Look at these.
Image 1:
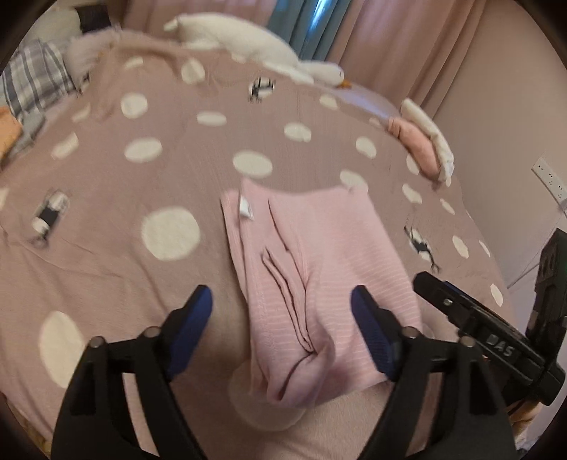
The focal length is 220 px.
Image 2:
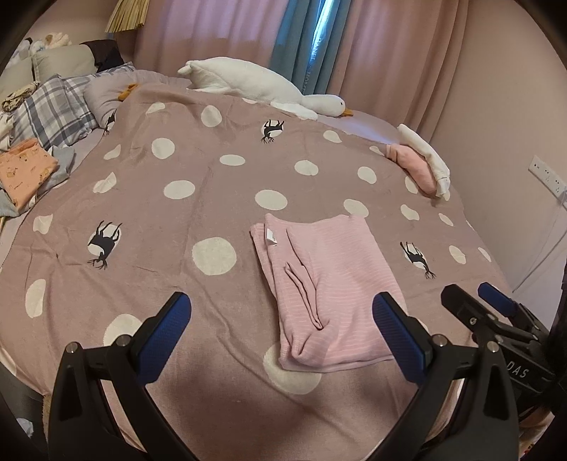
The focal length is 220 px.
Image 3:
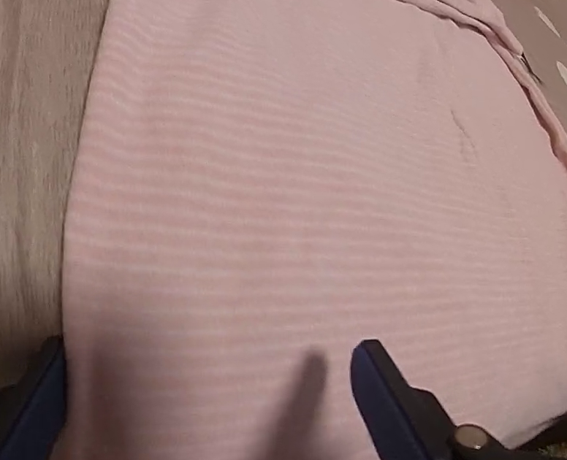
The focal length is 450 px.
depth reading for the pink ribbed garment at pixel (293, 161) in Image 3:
15.9 cm.
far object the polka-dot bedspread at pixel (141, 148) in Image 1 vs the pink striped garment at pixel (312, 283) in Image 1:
The polka-dot bedspread.
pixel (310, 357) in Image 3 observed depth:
13.5 cm.
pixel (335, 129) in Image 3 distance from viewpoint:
17.9 cm.
